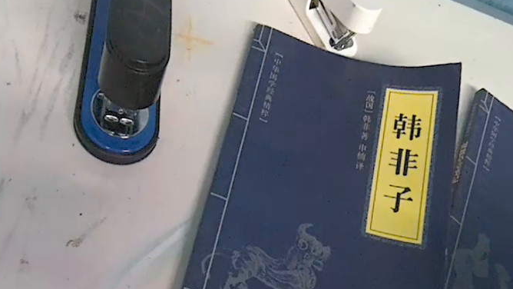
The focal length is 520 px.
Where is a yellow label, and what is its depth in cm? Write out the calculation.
Pixel: (407, 117)
Endpoints: (393, 239), (409, 90)
Size in pixels = √((409 - 393)² + (239 - 90)²) = 150 px
True size ≈ 8.7 cm
Distance = focal length × true size / size in pixels = 520 × 8.7 / 150 = 30.2 cm
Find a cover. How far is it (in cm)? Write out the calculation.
Pixel: (320, 239)
Endpoints: (213, 181), (444, 237)
Size in pixels = √((444 - 213)² + (237 - 181)²) = 238 px
True size ≈ 12.5 cm
Distance = focal length × true size / size in pixels = 520 × 12.5 / 238 = 27.3 cm
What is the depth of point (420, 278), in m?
0.266
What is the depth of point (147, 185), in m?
0.257
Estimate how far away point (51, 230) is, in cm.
23.2
